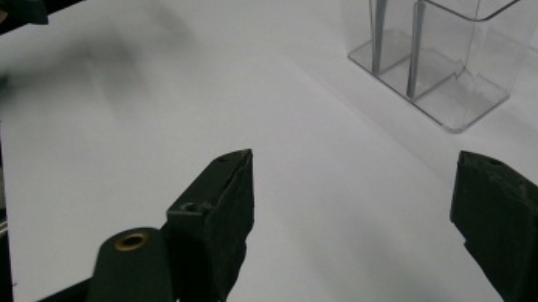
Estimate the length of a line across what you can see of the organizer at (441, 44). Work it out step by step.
Real span ≈ 13.2 cm
Opposite edges: (348, 47), (526, 47)
Apparent span = 526 − 348 = 178 px
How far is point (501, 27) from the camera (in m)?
0.173
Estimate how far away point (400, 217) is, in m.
0.199
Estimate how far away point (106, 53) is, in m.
0.385
